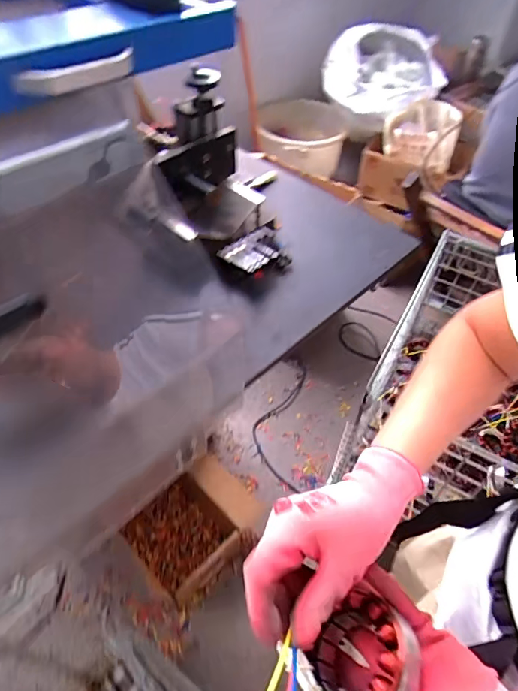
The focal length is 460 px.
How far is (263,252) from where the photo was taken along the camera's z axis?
0.783m

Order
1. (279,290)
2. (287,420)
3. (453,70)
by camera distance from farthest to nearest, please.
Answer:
(453,70) > (287,420) > (279,290)

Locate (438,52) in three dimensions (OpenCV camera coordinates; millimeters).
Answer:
(610, -997, 1584)

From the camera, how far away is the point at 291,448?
4.681ft

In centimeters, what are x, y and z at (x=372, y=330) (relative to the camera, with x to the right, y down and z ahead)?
(39.8, -5.1, 162.7)

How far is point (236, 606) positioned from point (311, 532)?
3.317 feet

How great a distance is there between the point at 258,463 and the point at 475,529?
95.6 cm

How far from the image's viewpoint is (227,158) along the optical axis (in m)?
0.912

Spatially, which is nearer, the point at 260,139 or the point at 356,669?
the point at 356,669

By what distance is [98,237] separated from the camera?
800 mm

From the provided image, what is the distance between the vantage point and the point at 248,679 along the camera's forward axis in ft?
3.371

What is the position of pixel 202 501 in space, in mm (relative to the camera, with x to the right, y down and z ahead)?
(-157, 430, 1283)

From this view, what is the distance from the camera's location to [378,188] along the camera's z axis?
5.711ft

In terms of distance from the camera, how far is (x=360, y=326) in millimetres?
1617

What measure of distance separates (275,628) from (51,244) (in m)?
0.643

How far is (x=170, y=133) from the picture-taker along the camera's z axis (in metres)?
0.915

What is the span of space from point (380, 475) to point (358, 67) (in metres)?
1.676

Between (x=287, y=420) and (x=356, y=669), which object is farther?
(x=287, y=420)

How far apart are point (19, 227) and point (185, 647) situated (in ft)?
3.152

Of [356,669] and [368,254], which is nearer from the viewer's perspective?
[356,669]

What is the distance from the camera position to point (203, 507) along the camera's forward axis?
4.191 ft

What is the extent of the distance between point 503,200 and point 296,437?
88.2 centimetres

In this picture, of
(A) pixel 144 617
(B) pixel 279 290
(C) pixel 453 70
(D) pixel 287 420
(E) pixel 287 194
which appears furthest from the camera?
(C) pixel 453 70
